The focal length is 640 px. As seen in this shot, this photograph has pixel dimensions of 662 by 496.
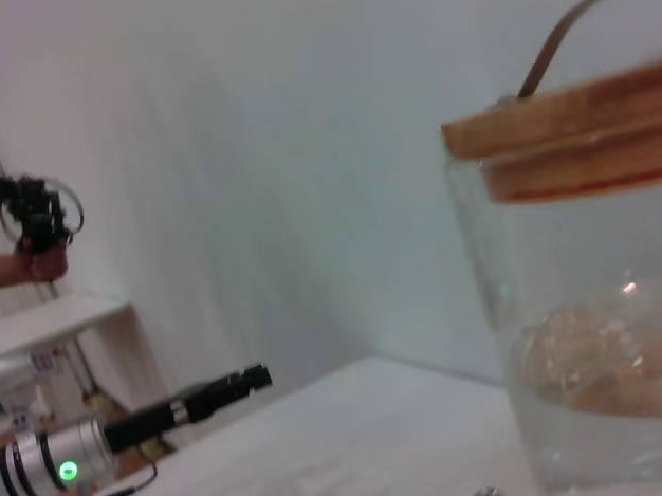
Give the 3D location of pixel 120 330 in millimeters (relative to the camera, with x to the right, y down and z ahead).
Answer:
(-745, 292, 2286)

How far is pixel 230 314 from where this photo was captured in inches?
53.71

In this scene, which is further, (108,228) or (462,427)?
(108,228)

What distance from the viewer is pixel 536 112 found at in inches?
8.31

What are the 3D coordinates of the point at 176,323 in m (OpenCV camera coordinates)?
(-0.410, 0.199, 1.705)

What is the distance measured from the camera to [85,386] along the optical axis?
323.6 centimetres

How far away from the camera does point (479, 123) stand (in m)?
0.231

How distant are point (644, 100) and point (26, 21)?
1959mm

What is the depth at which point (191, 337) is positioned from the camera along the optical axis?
163.6 centimetres

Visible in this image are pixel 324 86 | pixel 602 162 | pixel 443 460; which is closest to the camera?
pixel 602 162

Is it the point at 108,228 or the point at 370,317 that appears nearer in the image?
the point at 370,317

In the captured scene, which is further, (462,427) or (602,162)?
(462,427)

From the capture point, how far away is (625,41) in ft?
1.644

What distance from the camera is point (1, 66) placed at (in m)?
2.244

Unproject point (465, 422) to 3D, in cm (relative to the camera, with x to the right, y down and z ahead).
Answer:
(14.5, 18.8, 69.1)

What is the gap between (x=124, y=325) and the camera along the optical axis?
7.248 feet

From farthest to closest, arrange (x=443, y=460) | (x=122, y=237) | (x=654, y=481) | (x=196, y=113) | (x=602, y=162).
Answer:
(x=122, y=237) → (x=196, y=113) → (x=443, y=460) → (x=654, y=481) → (x=602, y=162)

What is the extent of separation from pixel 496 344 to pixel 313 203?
1.181 feet

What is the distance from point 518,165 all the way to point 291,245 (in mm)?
826

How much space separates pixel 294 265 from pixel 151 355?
1.171m

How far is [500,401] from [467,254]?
169 millimetres

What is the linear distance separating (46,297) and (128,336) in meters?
1.031

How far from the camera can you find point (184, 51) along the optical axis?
1107 mm
